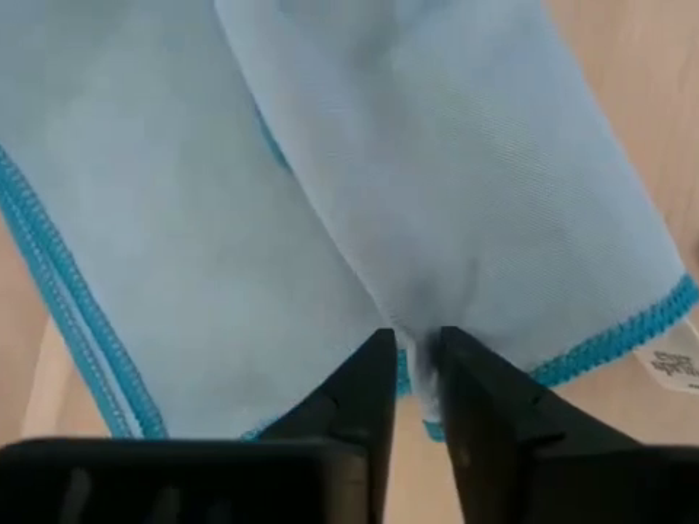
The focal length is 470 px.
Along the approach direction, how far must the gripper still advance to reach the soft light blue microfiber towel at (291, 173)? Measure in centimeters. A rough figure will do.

4

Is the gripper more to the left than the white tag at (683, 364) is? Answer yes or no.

yes

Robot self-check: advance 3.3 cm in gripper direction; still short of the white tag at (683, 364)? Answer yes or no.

no

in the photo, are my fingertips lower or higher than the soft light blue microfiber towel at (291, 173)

lower

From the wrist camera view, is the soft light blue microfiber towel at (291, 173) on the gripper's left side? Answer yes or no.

yes

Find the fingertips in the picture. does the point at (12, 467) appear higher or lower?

lower

